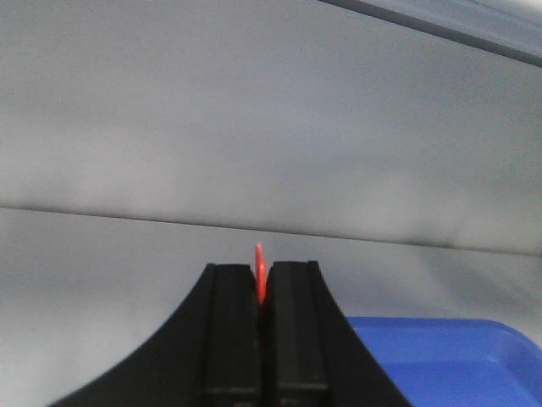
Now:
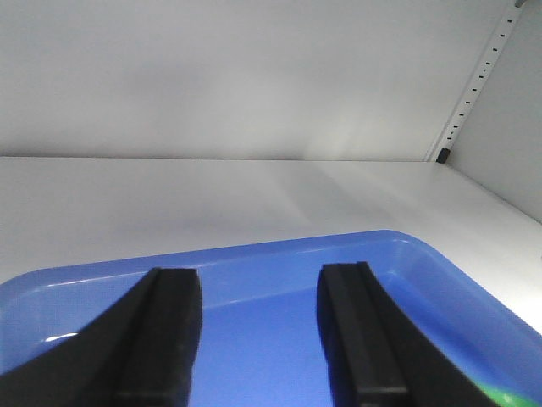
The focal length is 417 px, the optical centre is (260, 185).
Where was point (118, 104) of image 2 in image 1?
[260, 188]
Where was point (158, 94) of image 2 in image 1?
[290, 182]
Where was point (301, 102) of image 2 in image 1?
[407, 192]
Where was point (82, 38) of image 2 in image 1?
[244, 141]
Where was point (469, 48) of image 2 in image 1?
out of view
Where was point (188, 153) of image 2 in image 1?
[306, 228]
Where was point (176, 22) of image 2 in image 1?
[312, 130]
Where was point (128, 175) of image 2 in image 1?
[262, 244]
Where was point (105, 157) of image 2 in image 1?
[243, 227]
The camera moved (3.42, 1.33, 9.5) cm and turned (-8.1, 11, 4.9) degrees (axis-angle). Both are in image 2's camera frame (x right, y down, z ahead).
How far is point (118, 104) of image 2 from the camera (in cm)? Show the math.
Same point in image 1: (260, 188)
Lens distortion: small
With the camera's turn undone = (260, 188) rotated by (8.1, -11, -4.9) degrees = (176, 132)
Shift in x = 176 − 118 = 58 px
Pixels from centre = 176 − 260 = -84 px
Depth = (focal length × move right − pixels from centre × move ahead) / shift = (417 × 3.42 − (-84) × 9.5) / 58 = (1426.14 − (-798)) / 58 = 2224.14 / 58 = 38.3 cm
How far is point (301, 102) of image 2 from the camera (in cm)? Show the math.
Same point in image 1: (407, 192)
Lens distortion: small
With the camera's turn undone = (407, 192) rotated by (8.1, -11, -4.9) degrees = (320, 125)
Shift in y = 125 − 102 = 23 px
Pixels from centre = 125 − 185 = -60 px
Depth = (focal length × move down − pixels from centre × move ahead) / shift = (417 × 1.33 − (-60) × 9.5) / 23 = (554.61 − (-570)) / 23 = 1124.61 / 23 = 48.9 cm
